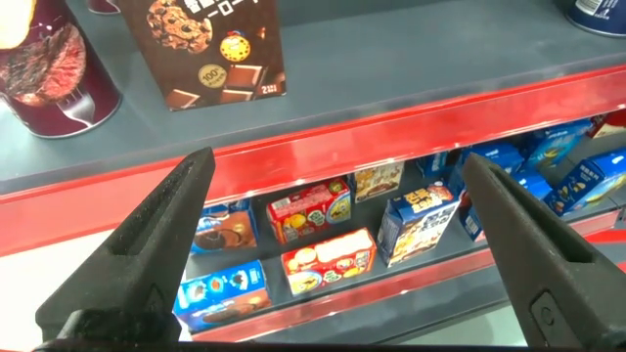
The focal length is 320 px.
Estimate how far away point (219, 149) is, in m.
0.241
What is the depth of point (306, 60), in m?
0.298
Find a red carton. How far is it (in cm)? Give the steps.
Position in the image: (314, 208)
Edge pixels: (271, 224), (349, 195)
Apparent span = sqrt((349 - 271)^2 + (224 - 195)^2) = 83 px
Real span: about 15.8 cm
Depth = focal length * real span / apparent span = 320 * 15.8 / 83 = 60.9 cm
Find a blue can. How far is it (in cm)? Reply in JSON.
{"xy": [597, 15], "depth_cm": 29.4}
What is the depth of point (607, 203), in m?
0.678
